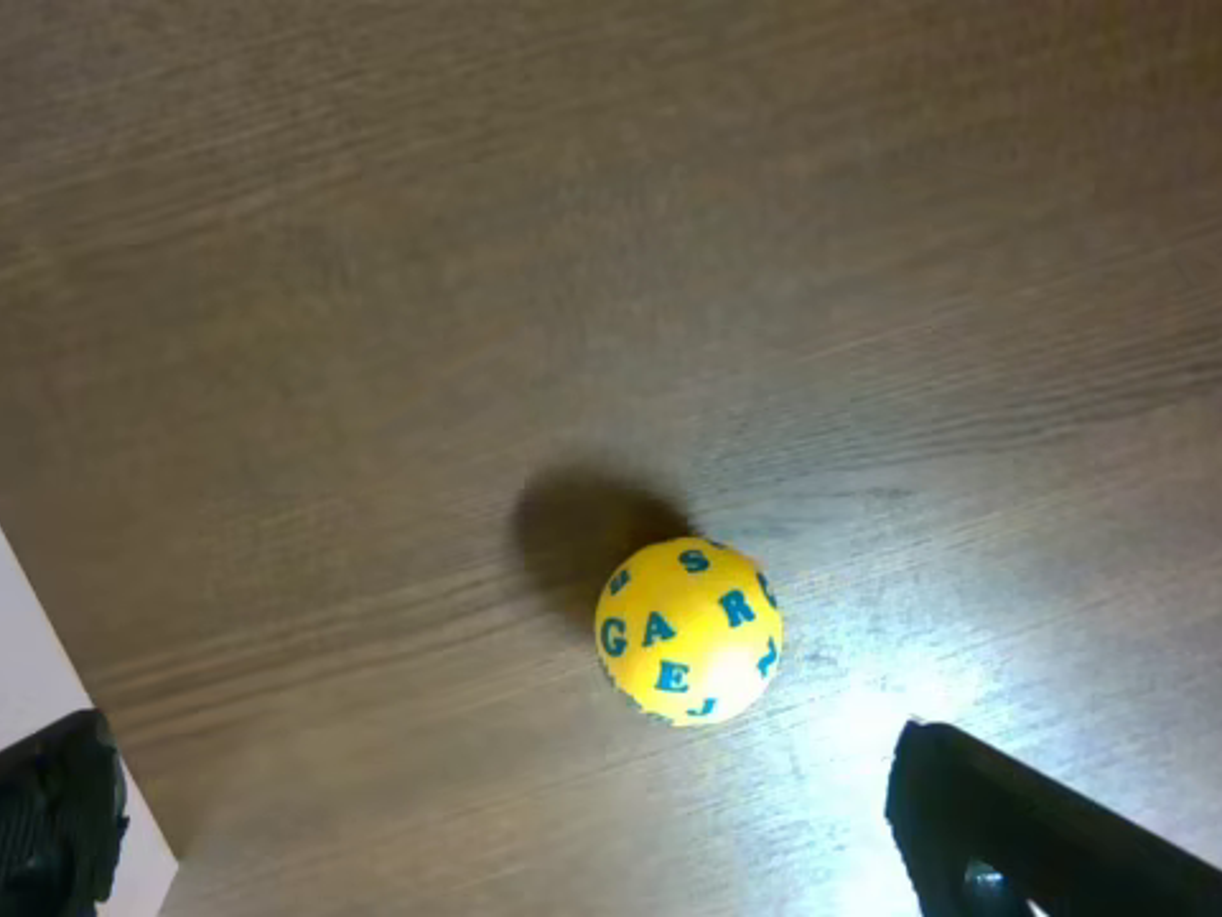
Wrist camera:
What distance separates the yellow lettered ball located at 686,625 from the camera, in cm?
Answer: Somewhere near 26.5 centimetres.
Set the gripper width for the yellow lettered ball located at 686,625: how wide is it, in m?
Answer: I'd put it at 0.061 metres.
